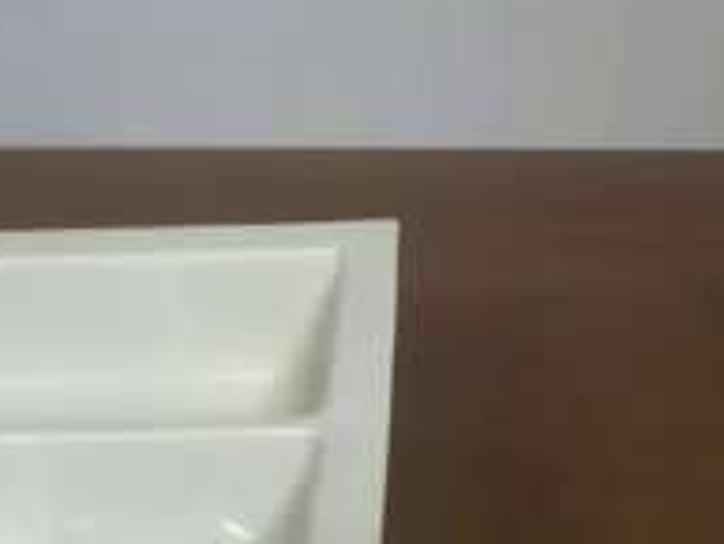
Of the point at [448, 392] and the point at [500, 140], the one sitting further away is the point at [500, 140].
A straight line from the point at [542, 350] to the point at [193, 200] would be 0.212 metres long.
The z-distance from the camera to the point at [542, 350] is 0.458 metres.
Between the point at [211, 515] and the point at [673, 140], the distance is 0.363 metres.
The depth of the point at [211, 515] is 0.349 metres.
The scene depth at the point at [673, 140] is 0.618 metres.
